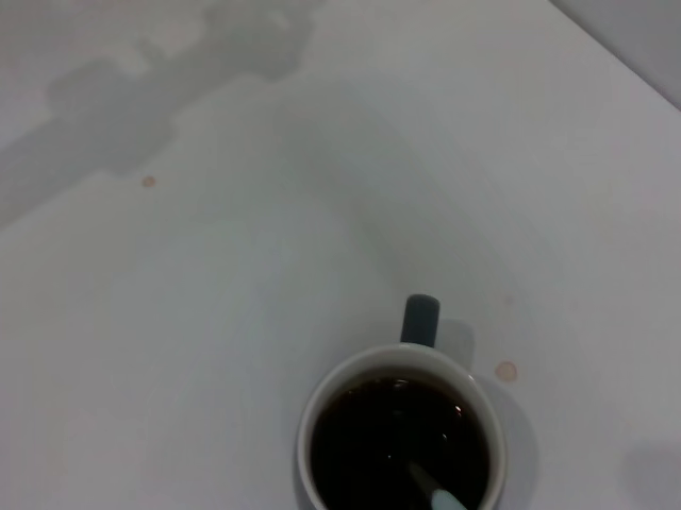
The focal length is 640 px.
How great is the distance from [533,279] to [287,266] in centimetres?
14.4

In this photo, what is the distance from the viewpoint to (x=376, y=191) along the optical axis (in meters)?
0.406

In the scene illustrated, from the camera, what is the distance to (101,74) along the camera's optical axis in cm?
45.7

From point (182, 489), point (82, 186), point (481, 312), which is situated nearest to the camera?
point (182, 489)

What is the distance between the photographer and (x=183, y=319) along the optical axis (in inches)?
14.42

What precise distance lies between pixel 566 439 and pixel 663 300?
0.332ft

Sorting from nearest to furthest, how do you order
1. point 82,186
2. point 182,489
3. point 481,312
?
1. point 182,489
2. point 481,312
3. point 82,186

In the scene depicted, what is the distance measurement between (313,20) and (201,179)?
15.8cm

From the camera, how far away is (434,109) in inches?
17.22

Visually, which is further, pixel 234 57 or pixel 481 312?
pixel 234 57

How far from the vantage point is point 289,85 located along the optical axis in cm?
45.1

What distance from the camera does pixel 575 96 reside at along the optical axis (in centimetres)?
44.0

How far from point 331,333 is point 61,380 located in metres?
0.147

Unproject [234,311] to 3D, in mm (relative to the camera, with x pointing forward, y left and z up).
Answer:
(368, 65, -32)

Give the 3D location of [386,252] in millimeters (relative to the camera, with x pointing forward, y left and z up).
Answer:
(385, -23, 3)

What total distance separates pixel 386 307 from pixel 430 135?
129 millimetres

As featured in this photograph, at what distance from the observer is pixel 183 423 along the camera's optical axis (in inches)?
13.30

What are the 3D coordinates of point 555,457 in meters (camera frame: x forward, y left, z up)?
(0.326, -0.105, -0.101)

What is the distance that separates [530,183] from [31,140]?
0.326 meters

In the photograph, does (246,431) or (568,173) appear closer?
(246,431)

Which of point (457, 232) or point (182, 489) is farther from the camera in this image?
point (457, 232)

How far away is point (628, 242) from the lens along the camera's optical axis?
0.384 m

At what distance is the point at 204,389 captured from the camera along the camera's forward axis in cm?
34.6
